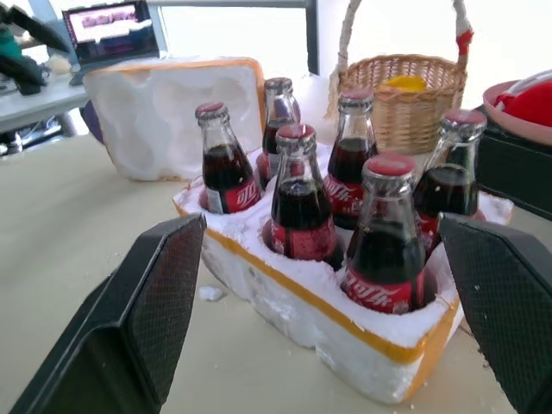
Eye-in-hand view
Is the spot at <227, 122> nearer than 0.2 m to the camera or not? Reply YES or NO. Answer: NO
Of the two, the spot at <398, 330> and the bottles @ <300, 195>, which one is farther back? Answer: the bottles @ <300, 195>
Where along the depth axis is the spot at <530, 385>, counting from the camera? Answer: 0.064 m
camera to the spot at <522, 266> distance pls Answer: 0.066 m
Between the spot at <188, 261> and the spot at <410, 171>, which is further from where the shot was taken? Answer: the spot at <410, 171>
